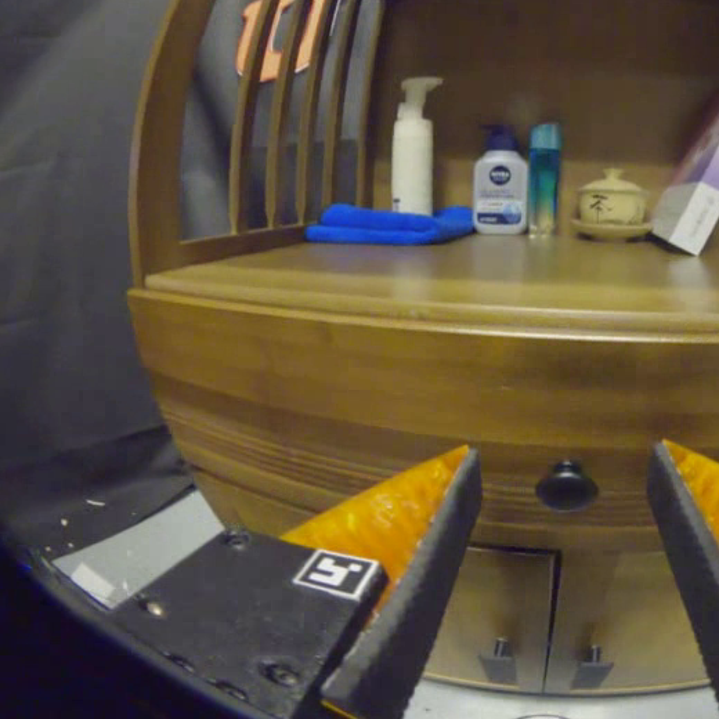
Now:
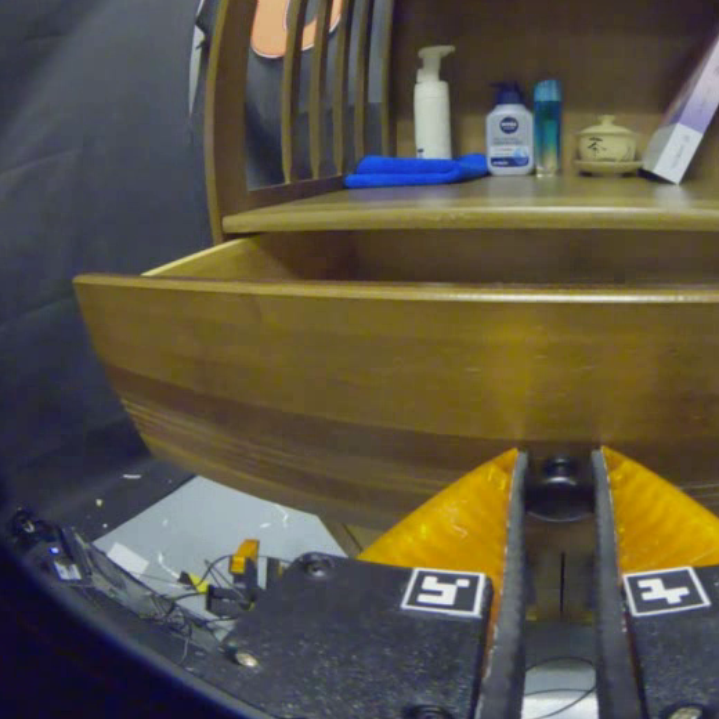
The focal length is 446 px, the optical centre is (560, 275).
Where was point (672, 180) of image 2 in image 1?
[691, 251]
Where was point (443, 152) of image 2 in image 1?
[422, 204]
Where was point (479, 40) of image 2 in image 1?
[471, 73]
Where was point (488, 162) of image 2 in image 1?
[474, 218]
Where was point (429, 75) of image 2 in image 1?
[412, 111]
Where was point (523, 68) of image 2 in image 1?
[520, 107]
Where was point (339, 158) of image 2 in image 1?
[301, 203]
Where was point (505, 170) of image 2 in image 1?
[493, 228]
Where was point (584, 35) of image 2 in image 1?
[590, 72]
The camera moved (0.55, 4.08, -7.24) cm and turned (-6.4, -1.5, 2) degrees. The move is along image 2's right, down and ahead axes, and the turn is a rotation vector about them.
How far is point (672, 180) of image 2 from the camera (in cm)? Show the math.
Same point in image 1: (691, 251)
Lens distortion: too large to triangulate
Depth by eye ≈ 43.1 cm
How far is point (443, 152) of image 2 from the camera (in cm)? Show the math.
Same point in image 1: (422, 204)
Lens distortion: too large to triangulate
Depth by eye ≈ 50.9 cm
